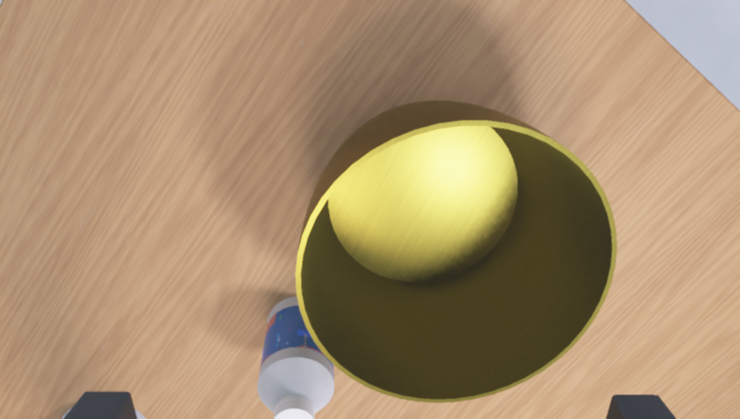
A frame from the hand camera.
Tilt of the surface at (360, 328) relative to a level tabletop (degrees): 83 deg
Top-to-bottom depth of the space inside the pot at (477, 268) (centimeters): 13 centimetres
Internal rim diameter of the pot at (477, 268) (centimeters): 20 centimetres
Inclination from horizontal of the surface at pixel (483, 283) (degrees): 77 deg
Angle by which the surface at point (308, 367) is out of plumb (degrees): 36 deg
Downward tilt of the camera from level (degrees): 66 deg
